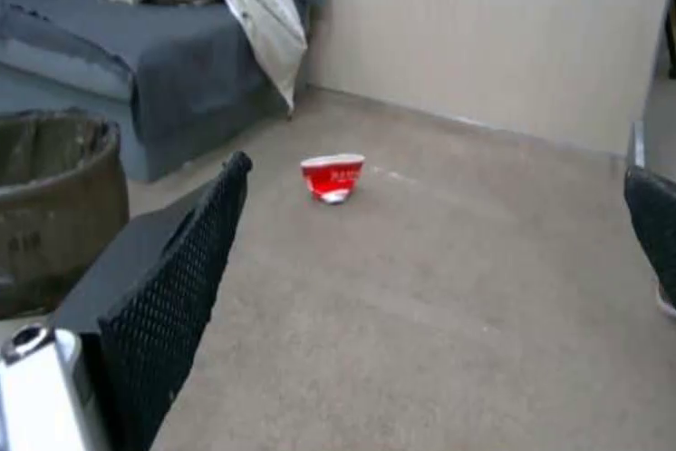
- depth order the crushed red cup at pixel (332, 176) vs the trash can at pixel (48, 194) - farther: the crushed red cup
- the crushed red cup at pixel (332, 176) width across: 130 millimeters
